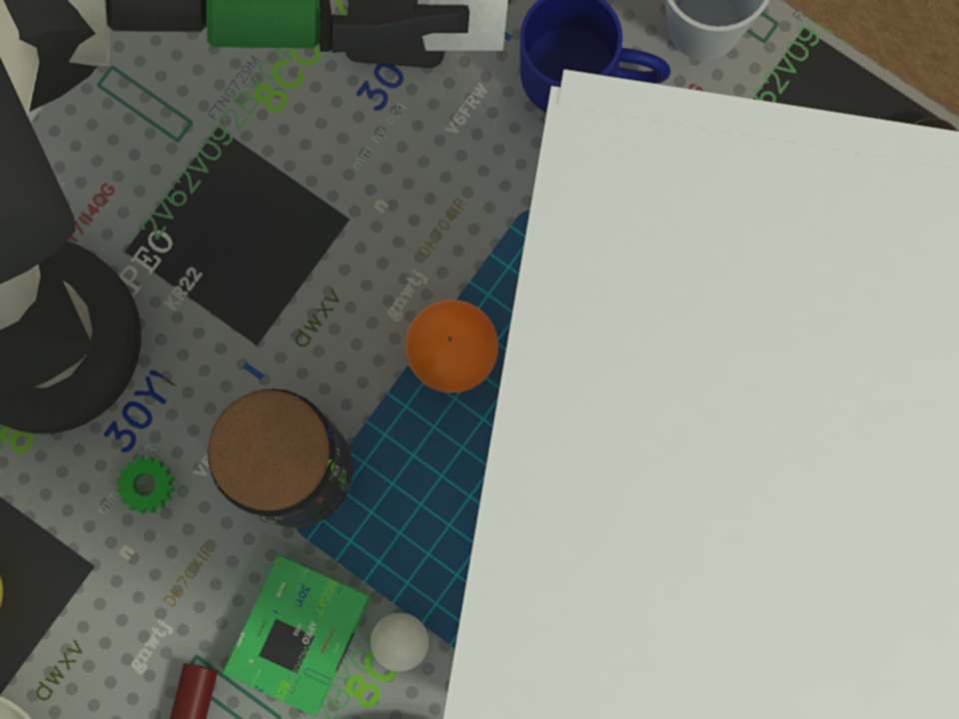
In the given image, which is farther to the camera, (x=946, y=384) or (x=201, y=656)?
(x=201, y=656)

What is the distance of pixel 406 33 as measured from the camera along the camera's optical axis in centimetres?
103.9

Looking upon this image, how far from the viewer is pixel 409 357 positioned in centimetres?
130.7

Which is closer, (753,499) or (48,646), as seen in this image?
(753,499)

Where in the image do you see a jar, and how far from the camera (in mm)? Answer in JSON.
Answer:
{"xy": [280, 458], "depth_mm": 1187}

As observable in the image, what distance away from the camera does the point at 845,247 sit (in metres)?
0.681

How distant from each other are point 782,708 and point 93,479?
783 millimetres

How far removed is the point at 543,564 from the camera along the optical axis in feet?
2.190

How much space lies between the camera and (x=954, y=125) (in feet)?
4.474

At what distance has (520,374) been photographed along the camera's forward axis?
678 mm

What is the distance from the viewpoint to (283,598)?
130.0 cm

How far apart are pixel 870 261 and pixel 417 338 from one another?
64.3 cm

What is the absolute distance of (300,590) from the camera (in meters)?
1.300

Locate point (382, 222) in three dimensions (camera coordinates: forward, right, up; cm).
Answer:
(136.4, -7.0, 9.9)

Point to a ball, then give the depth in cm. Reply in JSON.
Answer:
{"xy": [400, 642], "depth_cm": 127.9}

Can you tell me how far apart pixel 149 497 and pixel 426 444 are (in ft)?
0.648

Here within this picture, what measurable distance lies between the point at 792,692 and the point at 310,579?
0.681 meters

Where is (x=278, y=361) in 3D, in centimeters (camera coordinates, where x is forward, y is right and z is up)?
(135.1, -14.4, -0.2)
